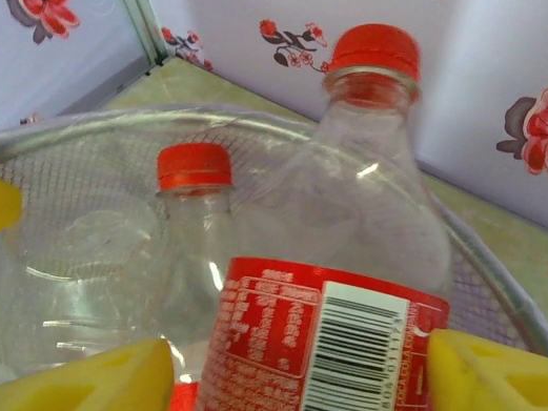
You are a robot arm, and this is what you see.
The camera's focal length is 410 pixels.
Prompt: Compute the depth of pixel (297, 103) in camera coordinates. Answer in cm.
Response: 57.5 centimeters.

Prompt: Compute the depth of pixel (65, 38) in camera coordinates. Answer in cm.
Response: 60.2 centimeters.

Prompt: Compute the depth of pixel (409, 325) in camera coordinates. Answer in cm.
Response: 8.7 centimeters.

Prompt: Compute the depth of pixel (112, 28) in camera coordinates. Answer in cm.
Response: 64.6 centimeters.

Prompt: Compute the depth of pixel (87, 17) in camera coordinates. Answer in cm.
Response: 61.1 centimeters.

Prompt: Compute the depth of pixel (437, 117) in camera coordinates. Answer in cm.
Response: 43.3 centimeters.

